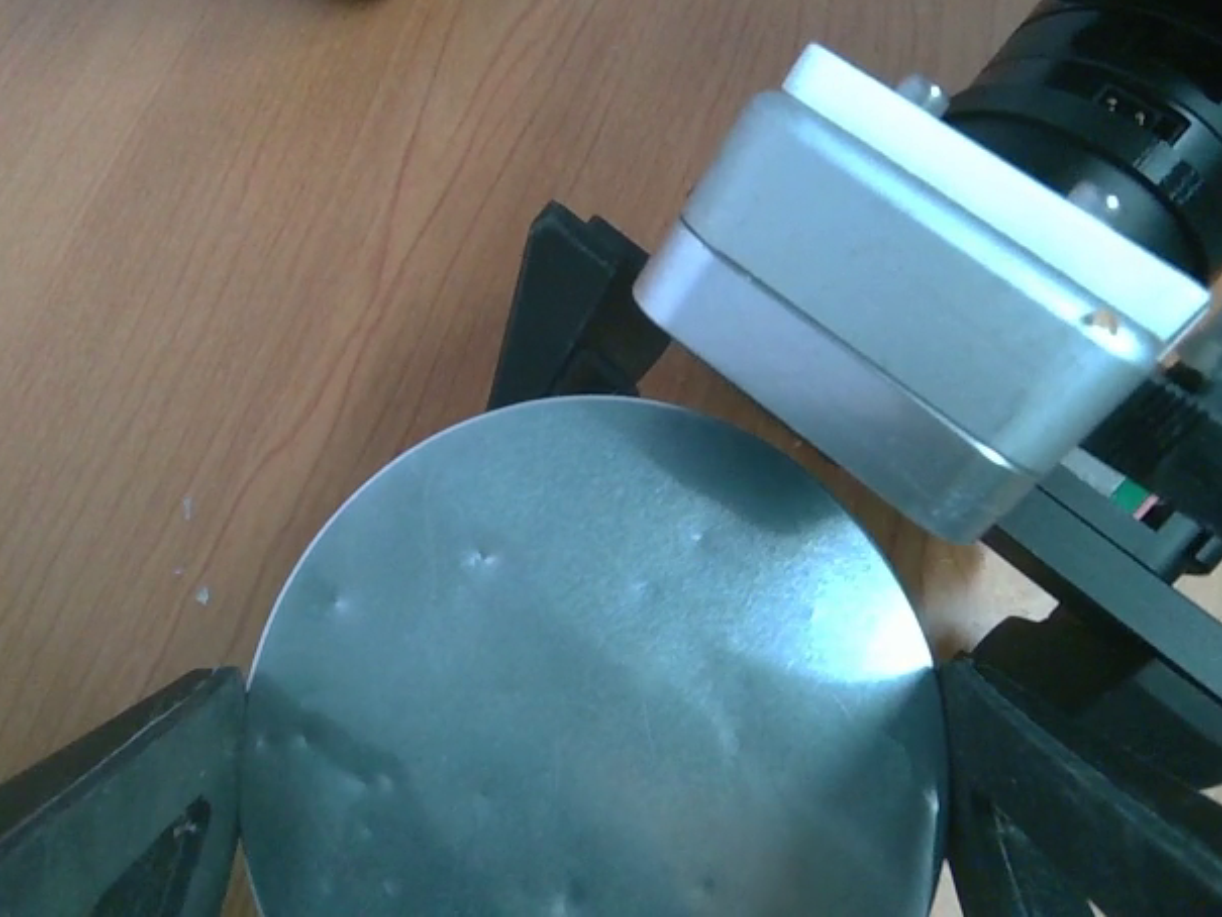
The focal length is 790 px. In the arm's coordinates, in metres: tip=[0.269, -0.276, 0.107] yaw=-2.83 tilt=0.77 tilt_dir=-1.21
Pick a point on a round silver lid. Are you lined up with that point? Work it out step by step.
Round silver lid: at (588, 665)
Spot straight below the gripper: (590, 721)
Offset right in the picture ≈ 0.001 m
Offset up in the picture ≈ 0.006 m
Picture right, in the arm's axes = (cos(yaw), sin(yaw)) = (cos(-2.83), sin(-2.83)) = (-0.952, -0.307)
Picture up, in the arm's axes = (-sin(yaw), cos(yaw)) = (0.307, -0.952)
Move = offset right × picture right + offset up × picture up = 0.001 × (-0.952, -0.307) + 0.006 × (0.307, -0.952) = (0.001, -0.006) m
New position = tip + move = (0.269, -0.276) + (0.001, -0.006) = (0.270, -0.282) m
Length of the move = √(0.001² + (-0.006)²) = 0.006 m
Lined up (within 0.02 m)? 0.006 < 0.02, so yes
